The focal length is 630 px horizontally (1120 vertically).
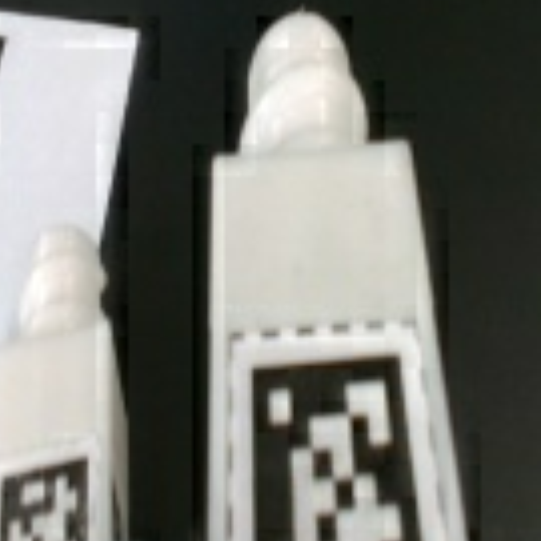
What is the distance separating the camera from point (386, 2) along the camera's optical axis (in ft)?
0.87

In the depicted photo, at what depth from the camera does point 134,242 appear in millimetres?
219

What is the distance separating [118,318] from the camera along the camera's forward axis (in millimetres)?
207

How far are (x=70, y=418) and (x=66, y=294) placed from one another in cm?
2.6

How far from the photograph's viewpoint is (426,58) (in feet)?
0.83

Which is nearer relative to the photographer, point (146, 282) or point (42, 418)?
point (42, 418)

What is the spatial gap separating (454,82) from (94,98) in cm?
14.0

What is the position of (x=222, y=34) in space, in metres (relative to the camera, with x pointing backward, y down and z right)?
(-0.257, -0.054, -0.019)

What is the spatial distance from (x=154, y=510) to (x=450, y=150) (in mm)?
131

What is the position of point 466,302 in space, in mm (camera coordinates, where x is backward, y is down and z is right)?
(-212, 6, 66)

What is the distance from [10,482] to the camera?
0.15 meters

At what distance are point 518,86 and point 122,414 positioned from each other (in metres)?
0.17

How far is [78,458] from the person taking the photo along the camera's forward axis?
15.6cm

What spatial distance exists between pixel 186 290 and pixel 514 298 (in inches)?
4.37

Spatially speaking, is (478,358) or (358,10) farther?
(358,10)

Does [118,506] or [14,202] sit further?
[14,202]

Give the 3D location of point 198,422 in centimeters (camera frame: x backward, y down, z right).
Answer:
(-19.4, 2.6, -2.2)

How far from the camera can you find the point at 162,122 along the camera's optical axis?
23.8 cm

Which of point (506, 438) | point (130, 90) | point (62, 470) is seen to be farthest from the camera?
point (130, 90)

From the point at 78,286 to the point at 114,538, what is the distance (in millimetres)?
46

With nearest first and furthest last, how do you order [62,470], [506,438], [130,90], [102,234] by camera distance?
[62,470] < [506,438] < [102,234] < [130,90]

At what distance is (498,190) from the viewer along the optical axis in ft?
0.75

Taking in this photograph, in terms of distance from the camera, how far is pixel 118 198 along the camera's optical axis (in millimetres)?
225
